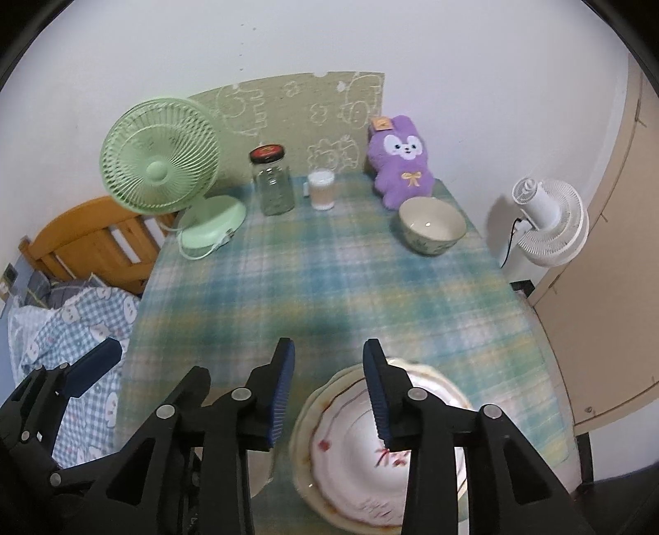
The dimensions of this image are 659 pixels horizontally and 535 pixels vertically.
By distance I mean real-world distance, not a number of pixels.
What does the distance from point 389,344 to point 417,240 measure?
173 millimetres

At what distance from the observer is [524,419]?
0.243 meters

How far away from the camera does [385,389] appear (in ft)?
0.273

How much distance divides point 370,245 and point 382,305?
0.129 m

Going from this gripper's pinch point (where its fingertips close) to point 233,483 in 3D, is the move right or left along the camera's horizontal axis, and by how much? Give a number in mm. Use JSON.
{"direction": "left", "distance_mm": 24}

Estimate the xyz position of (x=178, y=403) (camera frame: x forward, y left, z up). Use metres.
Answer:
(0.089, 0.066, -0.054)

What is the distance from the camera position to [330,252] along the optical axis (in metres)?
0.452

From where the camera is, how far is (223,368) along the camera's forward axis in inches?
12.84

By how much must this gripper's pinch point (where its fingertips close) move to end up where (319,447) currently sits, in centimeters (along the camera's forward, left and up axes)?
(9.1, 0.9, -13.2)

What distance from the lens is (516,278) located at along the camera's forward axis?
3.687 ft

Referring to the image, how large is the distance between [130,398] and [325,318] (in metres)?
0.354

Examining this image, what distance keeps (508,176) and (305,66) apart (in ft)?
2.229

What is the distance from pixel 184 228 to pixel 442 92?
676 millimetres

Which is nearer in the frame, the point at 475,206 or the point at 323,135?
the point at 323,135

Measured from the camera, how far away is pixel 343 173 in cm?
60.6

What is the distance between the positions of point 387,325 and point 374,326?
0.067 feet

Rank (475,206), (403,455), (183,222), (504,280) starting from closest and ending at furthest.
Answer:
(403,455), (504,280), (183,222), (475,206)

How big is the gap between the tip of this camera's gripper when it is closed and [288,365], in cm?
3.0

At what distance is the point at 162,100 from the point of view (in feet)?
0.750

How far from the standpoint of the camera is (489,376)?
295mm

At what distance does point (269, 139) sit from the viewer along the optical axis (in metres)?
0.511

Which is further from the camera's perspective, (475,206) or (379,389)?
(475,206)

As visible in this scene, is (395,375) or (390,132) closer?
(395,375)

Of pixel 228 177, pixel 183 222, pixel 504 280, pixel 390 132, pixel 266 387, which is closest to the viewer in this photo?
pixel 266 387

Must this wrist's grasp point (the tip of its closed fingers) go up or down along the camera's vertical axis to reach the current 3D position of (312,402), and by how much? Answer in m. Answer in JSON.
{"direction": "down", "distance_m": 0.098}

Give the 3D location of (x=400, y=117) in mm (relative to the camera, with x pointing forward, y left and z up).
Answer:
(475, -165, 376)

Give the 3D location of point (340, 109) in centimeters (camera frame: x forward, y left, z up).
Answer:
(47.0, -2.8, 38.5)
